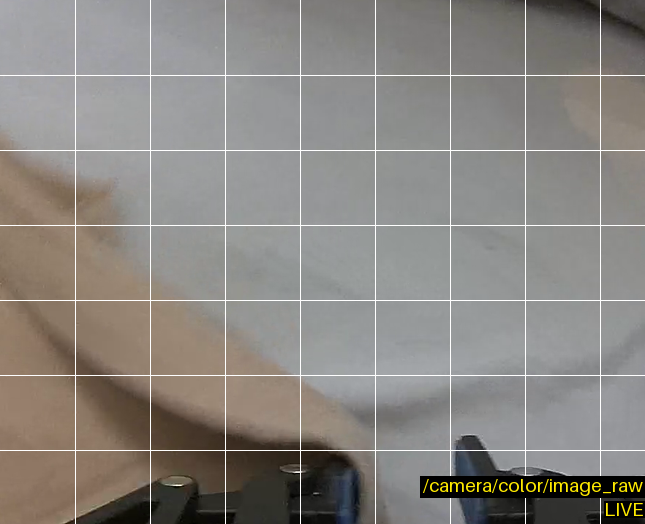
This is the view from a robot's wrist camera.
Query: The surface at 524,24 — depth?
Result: about 342 mm
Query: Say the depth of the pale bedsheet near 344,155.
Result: about 265 mm
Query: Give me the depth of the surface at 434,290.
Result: about 227 mm
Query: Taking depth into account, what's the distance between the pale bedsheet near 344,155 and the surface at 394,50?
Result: about 94 mm
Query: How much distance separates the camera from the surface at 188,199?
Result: about 245 mm
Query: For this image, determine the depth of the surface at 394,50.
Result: about 312 mm
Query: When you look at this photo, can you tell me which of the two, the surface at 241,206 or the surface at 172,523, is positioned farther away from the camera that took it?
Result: the surface at 241,206
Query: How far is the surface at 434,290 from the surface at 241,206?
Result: about 93 mm
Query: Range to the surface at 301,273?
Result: about 228 mm
